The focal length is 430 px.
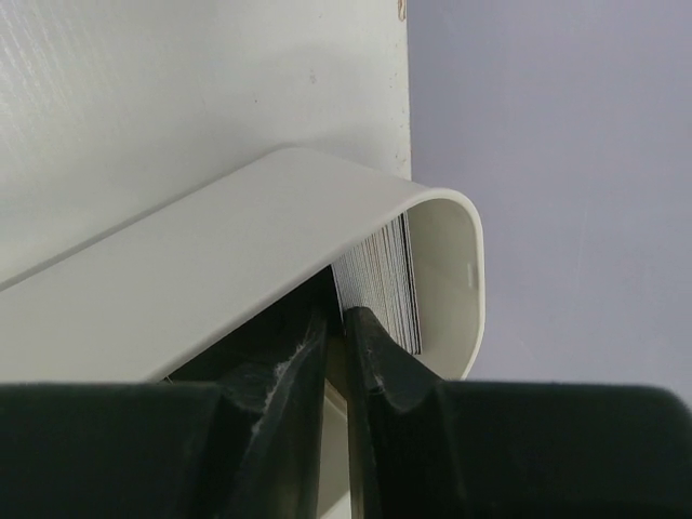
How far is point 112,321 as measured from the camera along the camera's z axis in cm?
10.4

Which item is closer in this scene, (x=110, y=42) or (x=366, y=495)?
(x=366, y=495)

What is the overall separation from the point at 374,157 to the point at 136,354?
0.146 metres

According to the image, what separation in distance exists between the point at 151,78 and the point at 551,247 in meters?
0.205

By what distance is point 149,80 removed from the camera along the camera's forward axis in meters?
0.136

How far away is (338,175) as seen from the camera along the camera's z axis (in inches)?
5.60

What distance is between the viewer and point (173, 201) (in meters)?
0.155

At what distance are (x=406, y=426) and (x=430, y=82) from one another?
20.3 centimetres

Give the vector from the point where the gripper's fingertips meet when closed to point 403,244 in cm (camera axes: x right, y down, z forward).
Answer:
(2.5, -2.3, 0.6)

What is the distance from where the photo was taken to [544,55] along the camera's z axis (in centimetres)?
18.7

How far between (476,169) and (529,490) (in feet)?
0.764

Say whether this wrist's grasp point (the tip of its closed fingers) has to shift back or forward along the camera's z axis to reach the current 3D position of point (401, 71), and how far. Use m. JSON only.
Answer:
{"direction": "forward", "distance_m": 0.049}

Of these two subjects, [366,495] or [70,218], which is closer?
[366,495]

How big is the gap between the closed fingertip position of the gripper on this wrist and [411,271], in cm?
3.6

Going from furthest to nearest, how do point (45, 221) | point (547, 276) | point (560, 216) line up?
1. point (547, 276)
2. point (560, 216)
3. point (45, 221)

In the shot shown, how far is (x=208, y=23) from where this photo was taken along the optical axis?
0.463 ft

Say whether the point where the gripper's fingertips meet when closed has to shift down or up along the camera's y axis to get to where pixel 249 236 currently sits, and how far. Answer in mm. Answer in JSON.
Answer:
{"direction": "up", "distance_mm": 24}

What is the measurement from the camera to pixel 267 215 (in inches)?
5.12

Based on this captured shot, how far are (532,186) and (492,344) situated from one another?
0.422 feet

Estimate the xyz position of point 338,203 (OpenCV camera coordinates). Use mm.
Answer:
(-1, -16, 128)

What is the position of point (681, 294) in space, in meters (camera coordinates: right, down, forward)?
(0.151, 0.017, 0.188)

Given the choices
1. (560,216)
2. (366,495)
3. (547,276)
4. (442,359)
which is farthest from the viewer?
(547,276)

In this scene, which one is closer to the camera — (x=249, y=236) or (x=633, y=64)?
(x=249, y=236)

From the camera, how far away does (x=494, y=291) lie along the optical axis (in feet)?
0.906

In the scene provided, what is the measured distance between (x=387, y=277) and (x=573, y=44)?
0.127 metres

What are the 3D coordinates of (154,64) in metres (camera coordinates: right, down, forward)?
(-0.061, -0.062, 0.136)

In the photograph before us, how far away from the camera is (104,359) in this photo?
0.096m
